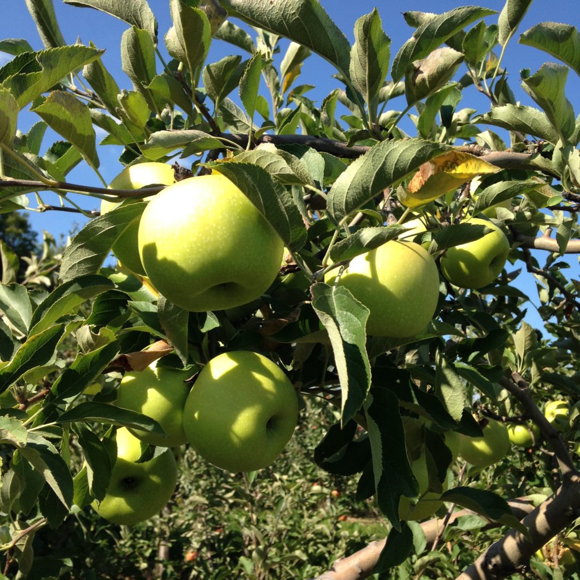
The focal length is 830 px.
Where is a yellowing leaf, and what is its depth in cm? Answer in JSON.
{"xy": [442, 177], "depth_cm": 50.1}
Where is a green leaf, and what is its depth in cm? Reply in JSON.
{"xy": [345, 343], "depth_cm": 47.1}
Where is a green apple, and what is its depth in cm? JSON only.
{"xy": [208, 245], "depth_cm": 49.8}
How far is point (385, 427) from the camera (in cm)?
54.3
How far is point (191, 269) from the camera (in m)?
0.500
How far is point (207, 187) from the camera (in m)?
0.510
